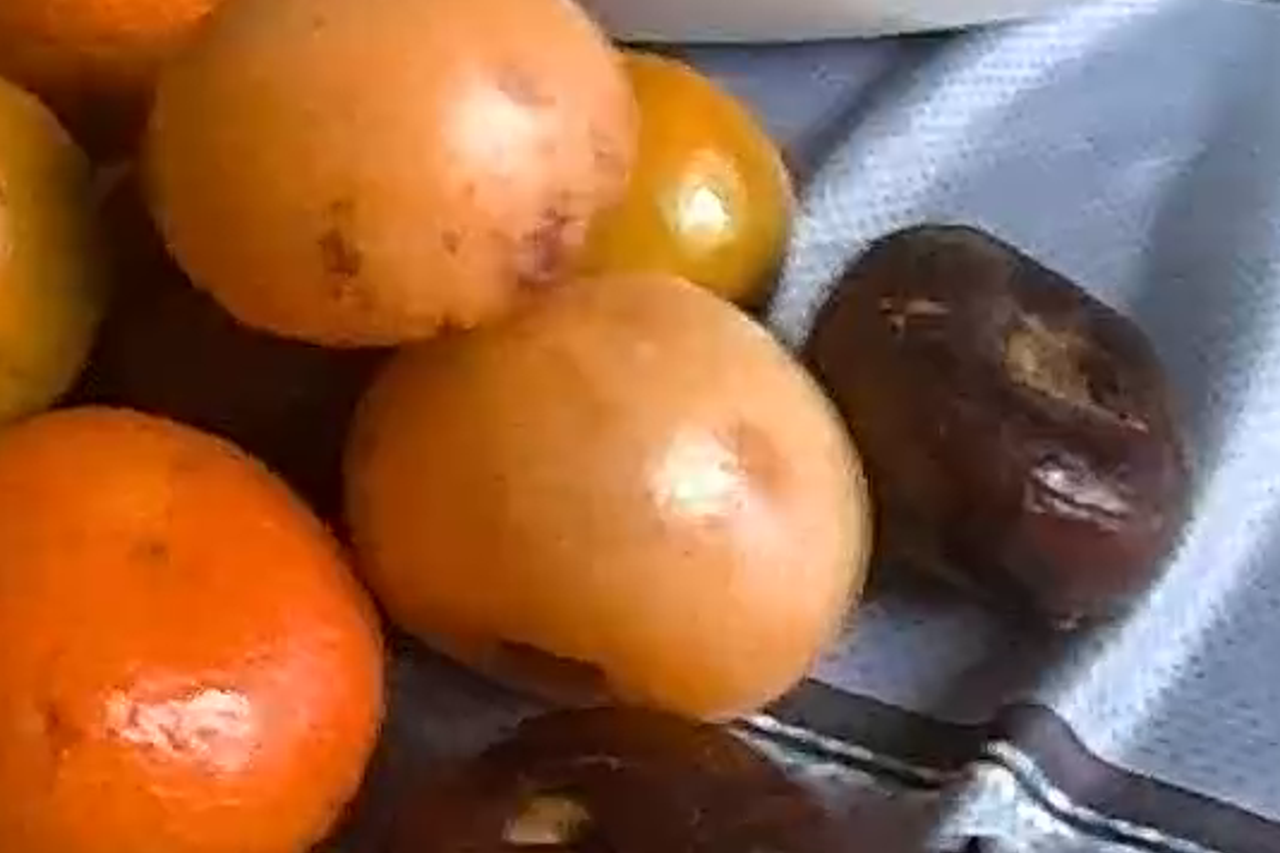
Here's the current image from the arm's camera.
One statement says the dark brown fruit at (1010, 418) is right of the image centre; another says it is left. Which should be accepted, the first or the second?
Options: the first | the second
the first

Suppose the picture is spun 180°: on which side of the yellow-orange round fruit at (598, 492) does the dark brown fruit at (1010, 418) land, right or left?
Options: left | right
left

